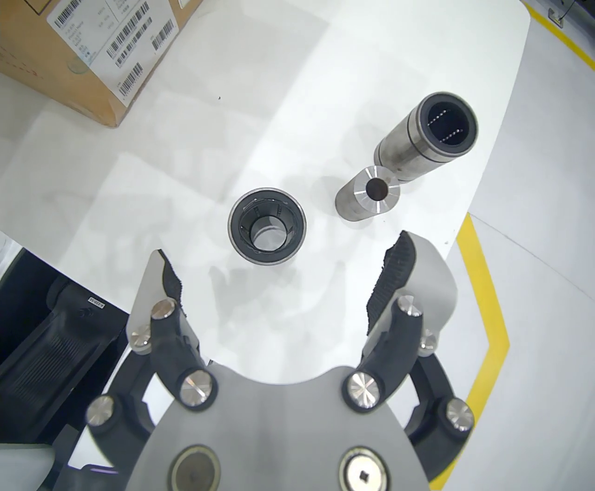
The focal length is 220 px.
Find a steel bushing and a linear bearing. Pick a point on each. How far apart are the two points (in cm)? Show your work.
Steel bushing: at (366, 192), depth ≈ 17.3 cm
Linear bearing: at (425, 134), depth ≈ 15.3 cm
Gap in the image plane ≈ 5.2 cm
Depth gap = 17.3 − 15.3 = 2.0 cm
Total distance = √(gap in the image plane² + depth gap²) = √(5.2² + 2.0²) = 5.6 cm
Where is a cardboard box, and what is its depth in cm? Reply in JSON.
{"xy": [69, 55], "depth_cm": 13.7}
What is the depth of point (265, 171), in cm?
21.6
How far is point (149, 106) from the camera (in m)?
0.214
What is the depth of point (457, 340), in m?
0.791
